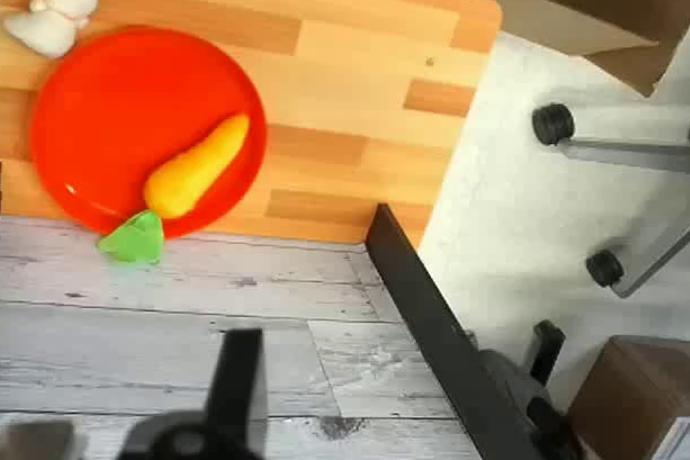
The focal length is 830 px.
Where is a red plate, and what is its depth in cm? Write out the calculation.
Position in the image: (144, 87)
Edge pixels: (30, 126), (265, 138)
Apparent size = √((265 − 30)² + (138 − 126)²) = 235 px
True size ≈ 18.0 cm
Depth = focal length × true size / apparent size = 830 × 18.0 / 235 = 63.6 cm
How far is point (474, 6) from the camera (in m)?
0.685
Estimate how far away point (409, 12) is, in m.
0.673
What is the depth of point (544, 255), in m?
1.499
